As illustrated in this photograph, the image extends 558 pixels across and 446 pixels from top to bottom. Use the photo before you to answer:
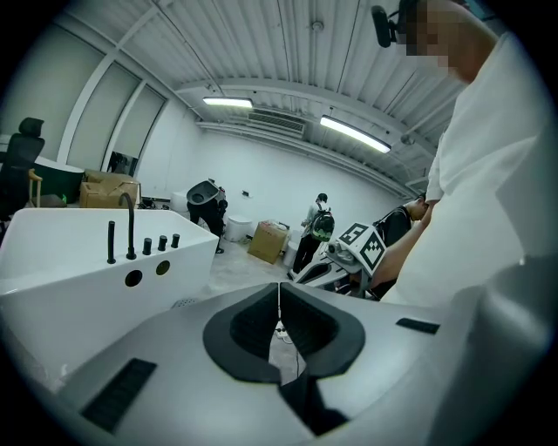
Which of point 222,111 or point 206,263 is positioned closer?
point 206,263

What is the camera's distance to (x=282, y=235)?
2.383 metres

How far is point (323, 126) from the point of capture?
2246 millimetres

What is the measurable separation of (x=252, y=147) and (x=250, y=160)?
366mm

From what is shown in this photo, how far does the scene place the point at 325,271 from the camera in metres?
0.256

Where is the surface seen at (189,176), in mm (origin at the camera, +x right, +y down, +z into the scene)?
(-2629, -1350, 3369)

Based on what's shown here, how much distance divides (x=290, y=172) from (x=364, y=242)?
3.100 meters

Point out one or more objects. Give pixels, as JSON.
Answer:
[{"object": "tub", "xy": [78, 262]}]

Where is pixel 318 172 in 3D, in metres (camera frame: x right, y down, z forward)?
(0.953, -1.191, 2.966)

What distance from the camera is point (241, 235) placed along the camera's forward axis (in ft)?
9.563

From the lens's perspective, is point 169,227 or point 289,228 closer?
point 169,227

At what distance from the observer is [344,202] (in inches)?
115.90

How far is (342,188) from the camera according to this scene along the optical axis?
292.8 centimetres

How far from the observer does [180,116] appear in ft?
7.728

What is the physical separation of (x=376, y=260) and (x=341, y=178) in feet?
10.562

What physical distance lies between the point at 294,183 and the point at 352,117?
1.817 meters

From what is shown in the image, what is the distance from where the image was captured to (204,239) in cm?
99.3

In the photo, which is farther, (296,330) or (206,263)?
(206,263)
